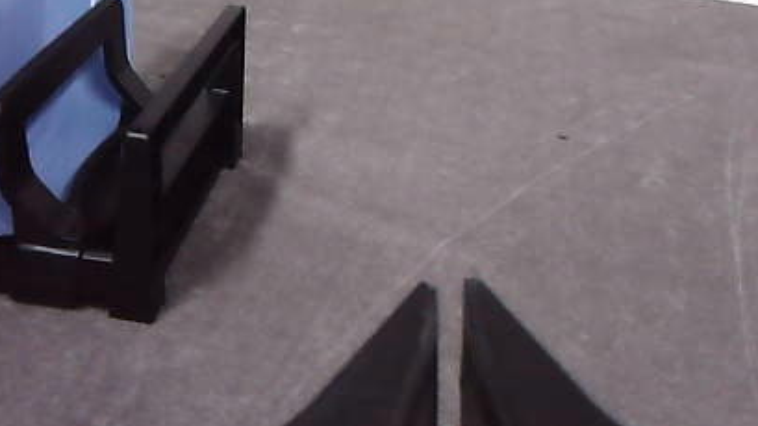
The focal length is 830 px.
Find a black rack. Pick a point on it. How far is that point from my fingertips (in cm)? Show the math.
Where the fingertips would meet: at (453, 311), depth ~ 12.3 cm
Black rack: at (95, 247), depth ~ 30.1 cm
Forward = object depth - fingertip depth = 30.1 - 12.3 = 17.8 cm
Right of the fingertips ~ -12.7 cm
Down from the fingertips ~ 2.0 cm
Total distance = sqrt(forward**2 + right**2 + down**2) = sqrt(17.8**2 + (-12.7)**2 + 2.0**2) = 22.0 cm
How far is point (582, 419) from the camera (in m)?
0.08
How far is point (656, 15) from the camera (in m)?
0.68
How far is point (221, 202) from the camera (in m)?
0.37
